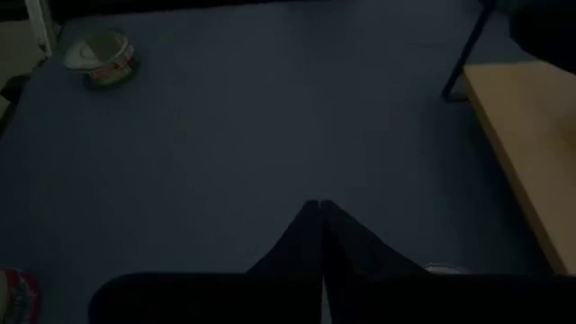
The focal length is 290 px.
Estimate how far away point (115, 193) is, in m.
0.294
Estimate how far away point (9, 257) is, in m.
0.262
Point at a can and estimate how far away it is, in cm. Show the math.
Location: (101, 58)
Edge pixels: (72, 69), (133, 49)
Span in the image = √((133 - 72)² + (69 - 49)²) = 64 px
Actual span ≈ 7.7 cm
Depth = focal length · actual span / span in the image = 290 · 7.7 / 64 = 34.9 cm
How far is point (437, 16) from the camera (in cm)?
43.4
